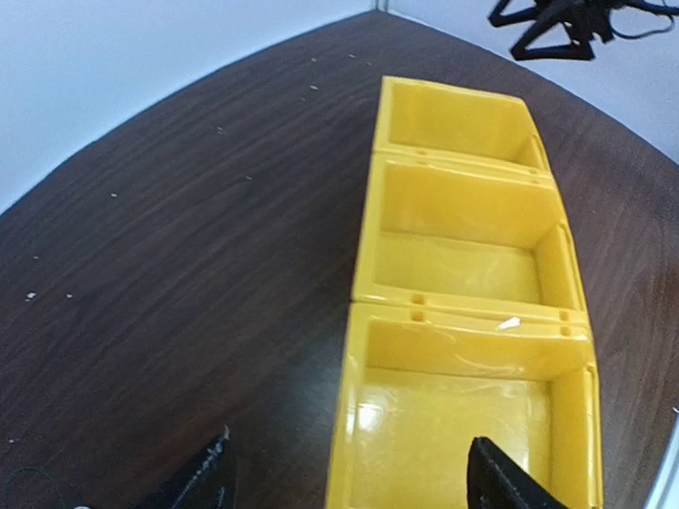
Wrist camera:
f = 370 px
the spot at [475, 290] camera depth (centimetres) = 28.3
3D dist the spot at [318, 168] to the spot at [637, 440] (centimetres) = 38.5
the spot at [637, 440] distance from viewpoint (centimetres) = 20.4
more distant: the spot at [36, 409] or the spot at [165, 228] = spot at [165, 228]
